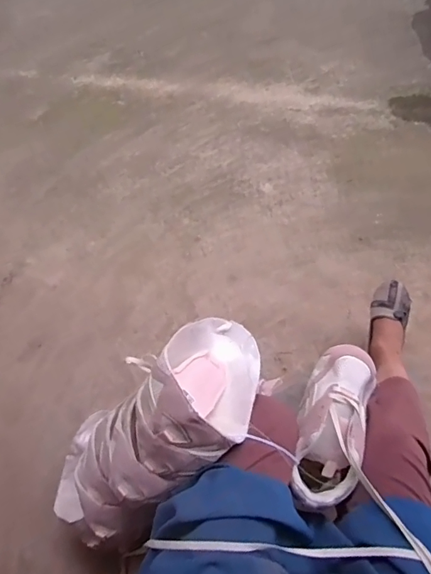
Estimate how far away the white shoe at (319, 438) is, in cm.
63.3
